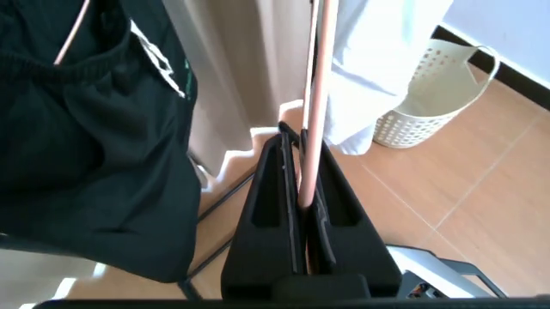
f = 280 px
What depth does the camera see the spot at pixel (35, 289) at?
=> 105.5 cm
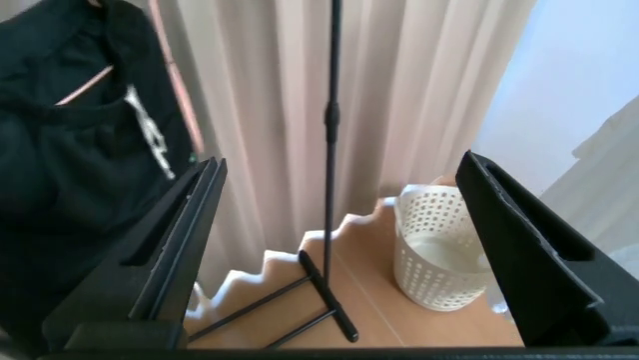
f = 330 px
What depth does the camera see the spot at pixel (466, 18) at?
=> 104.7 cm
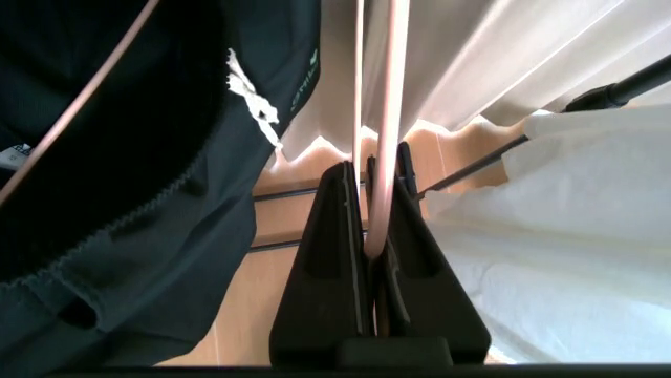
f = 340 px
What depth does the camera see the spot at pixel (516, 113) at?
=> 114.1 cm
